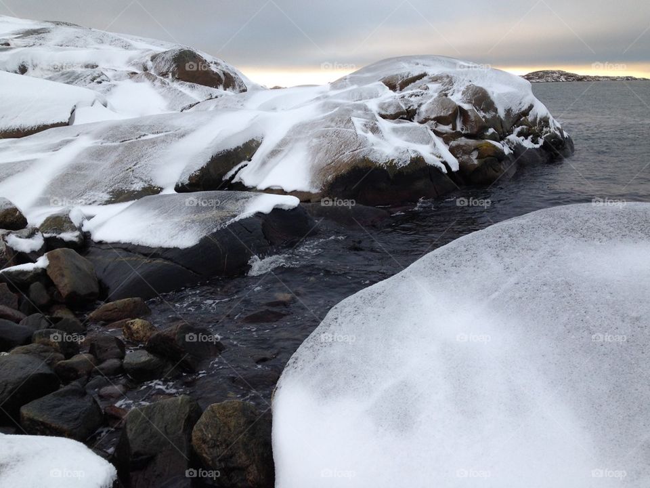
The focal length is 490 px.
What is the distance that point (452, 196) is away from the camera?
60.8ft

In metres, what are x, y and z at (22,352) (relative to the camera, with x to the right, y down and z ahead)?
(-4.74, 1.69, 7.64)

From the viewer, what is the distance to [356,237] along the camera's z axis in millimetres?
14094

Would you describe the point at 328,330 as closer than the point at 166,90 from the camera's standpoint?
Yes

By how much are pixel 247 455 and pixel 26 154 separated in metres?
14.9

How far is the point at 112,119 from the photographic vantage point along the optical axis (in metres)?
19.6

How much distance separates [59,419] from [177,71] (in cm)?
3203

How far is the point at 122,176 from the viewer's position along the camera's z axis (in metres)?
15.2

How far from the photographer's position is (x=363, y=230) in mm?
14711

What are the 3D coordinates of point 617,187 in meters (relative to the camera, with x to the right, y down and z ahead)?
(11.88, -2.30, 19.88)

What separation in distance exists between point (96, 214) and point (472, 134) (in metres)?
14.9

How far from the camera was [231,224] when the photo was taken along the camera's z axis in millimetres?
11766

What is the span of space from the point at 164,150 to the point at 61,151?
3.41m

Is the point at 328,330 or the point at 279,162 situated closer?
the point at 328,330

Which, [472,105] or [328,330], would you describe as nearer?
[328,330]

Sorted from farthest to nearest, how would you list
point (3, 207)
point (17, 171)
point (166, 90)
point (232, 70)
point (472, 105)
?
point (232, 70), point (166, 90), point (472, 105), point (17, 171), point (3, 207)

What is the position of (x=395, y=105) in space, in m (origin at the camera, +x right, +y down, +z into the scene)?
(3.03, -5.99, 21.16)

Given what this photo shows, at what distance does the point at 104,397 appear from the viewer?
7141 mm

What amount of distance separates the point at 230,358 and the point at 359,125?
1190cm

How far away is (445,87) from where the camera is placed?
874 inches

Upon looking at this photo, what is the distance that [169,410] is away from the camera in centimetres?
579

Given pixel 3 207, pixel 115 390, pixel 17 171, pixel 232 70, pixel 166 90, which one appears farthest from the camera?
pixel 232 70

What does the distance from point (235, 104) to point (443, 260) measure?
20.6 m
